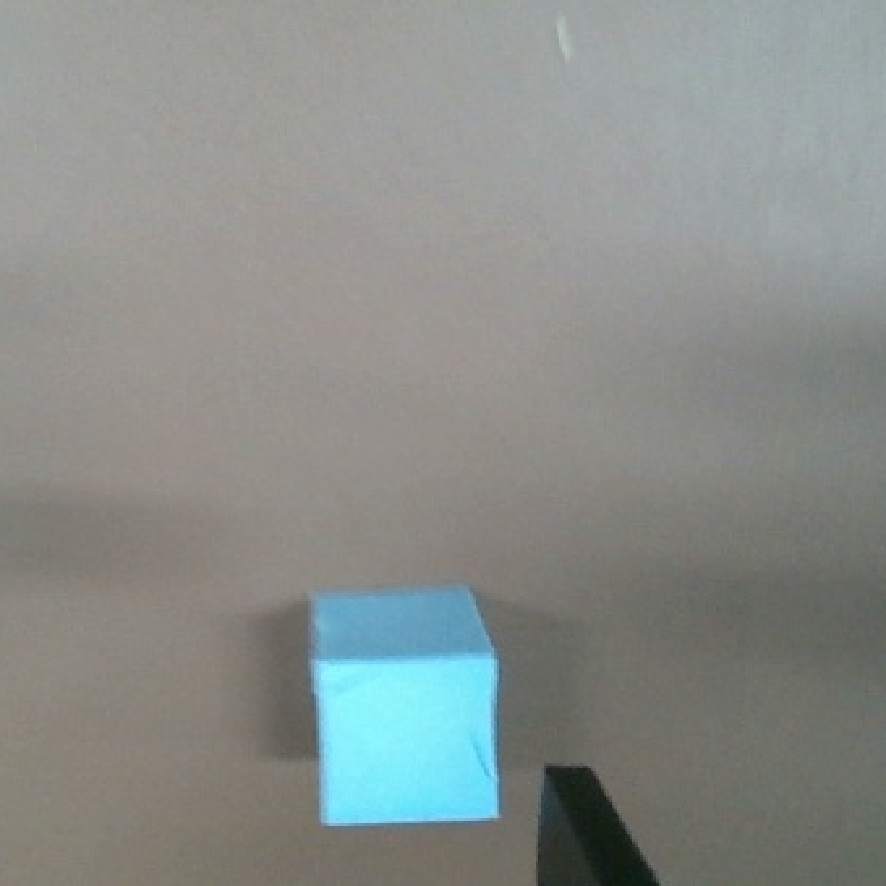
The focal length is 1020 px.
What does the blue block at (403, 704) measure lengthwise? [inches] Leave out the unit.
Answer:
3.1
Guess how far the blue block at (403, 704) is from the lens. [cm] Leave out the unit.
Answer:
30.7
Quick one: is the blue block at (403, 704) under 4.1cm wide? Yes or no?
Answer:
No
